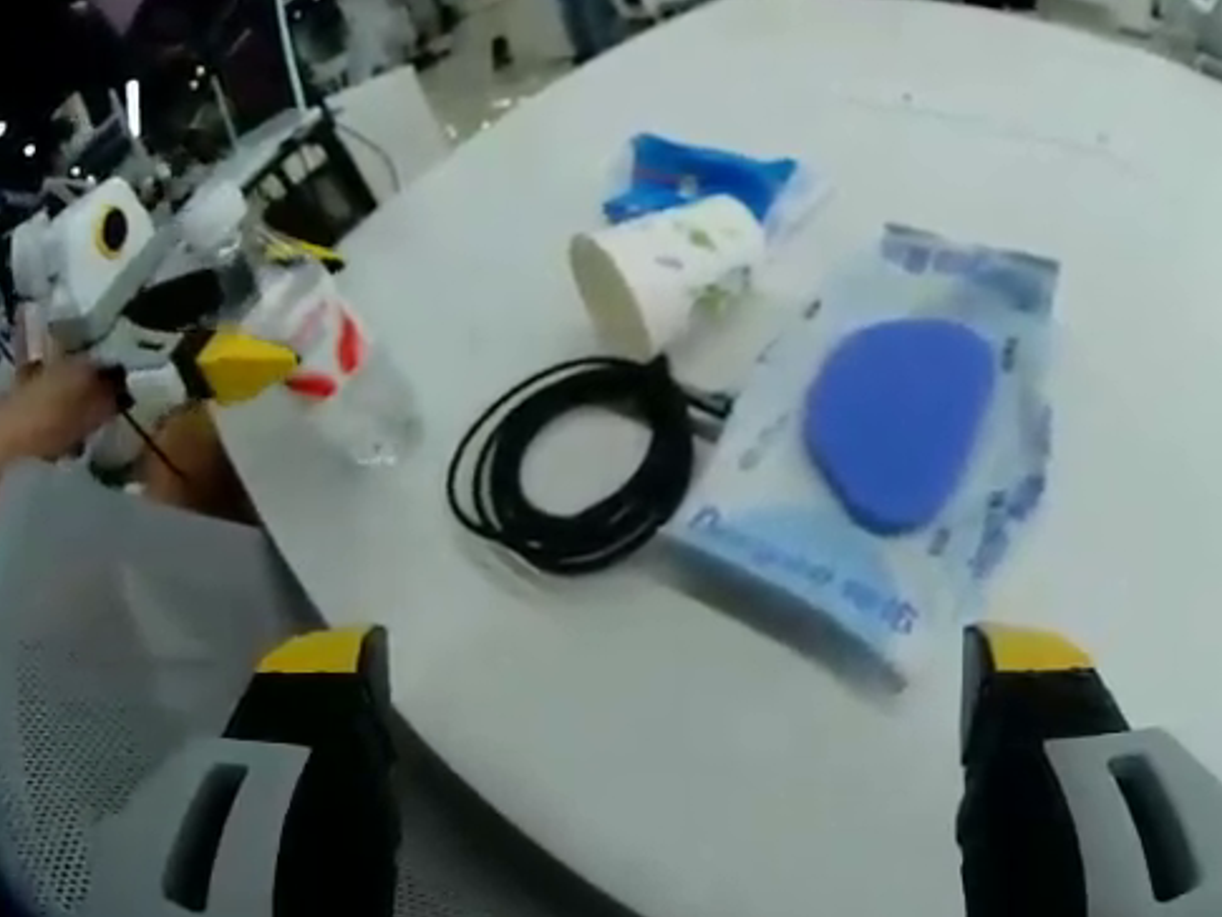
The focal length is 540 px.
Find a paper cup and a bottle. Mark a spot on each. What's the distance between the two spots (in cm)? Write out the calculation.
Paper cup: at (656, 273), depth: about 22.9 cm
Bottle: at (354, 396), depth: about 23.3 cm
Gap across the image: about 16.1 cm
Depth gap = 23.3 - 22.9 = 0.4 cm
Straight-line distance = sqrt(gap across the image^2 + depth gap^2) = sqrt(16.1^2 + 0.4^2) = 16.1 cm
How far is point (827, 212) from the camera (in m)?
0.319
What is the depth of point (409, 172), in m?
1.714
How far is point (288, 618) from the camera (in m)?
0.221
